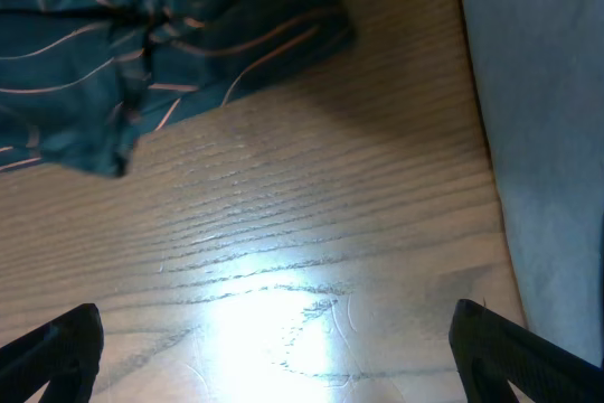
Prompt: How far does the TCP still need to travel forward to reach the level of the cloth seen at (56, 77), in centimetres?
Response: 12.2

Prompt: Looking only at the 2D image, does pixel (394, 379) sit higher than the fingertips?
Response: no

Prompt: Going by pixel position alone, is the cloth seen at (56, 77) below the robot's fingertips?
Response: no

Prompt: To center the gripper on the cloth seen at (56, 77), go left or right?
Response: left

